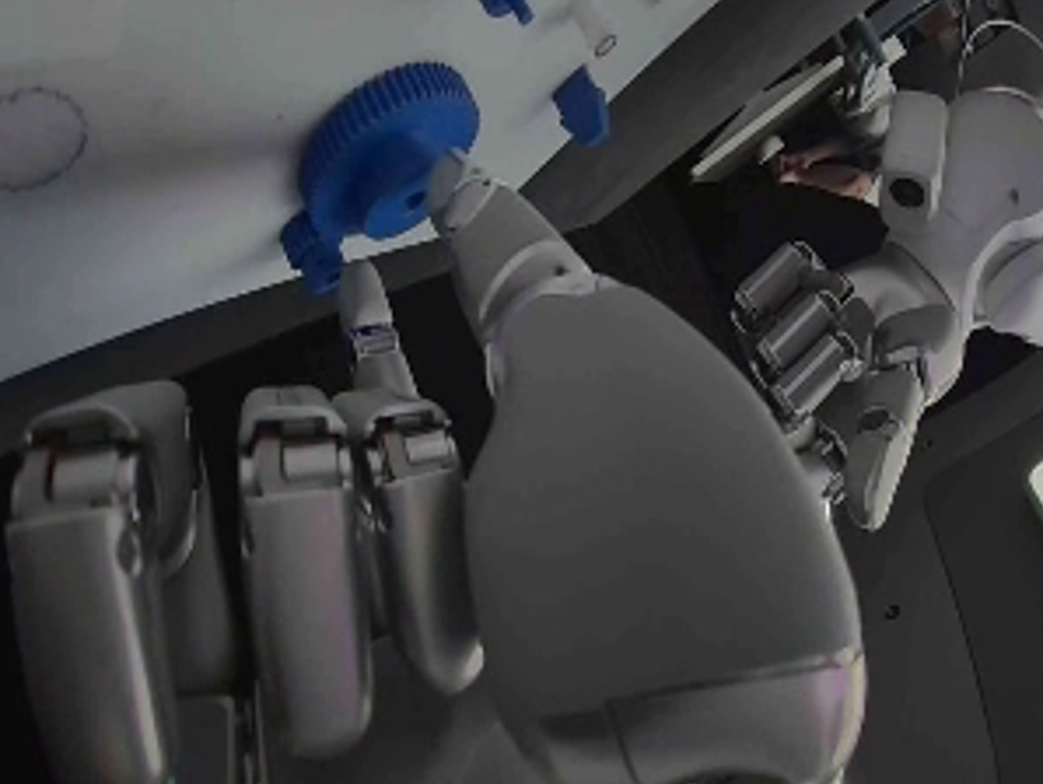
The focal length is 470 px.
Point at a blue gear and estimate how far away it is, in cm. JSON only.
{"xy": [369, 159], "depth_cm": 12.9}
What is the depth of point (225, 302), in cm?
18.2
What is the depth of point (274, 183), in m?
0.129
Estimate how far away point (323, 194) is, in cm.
13.0
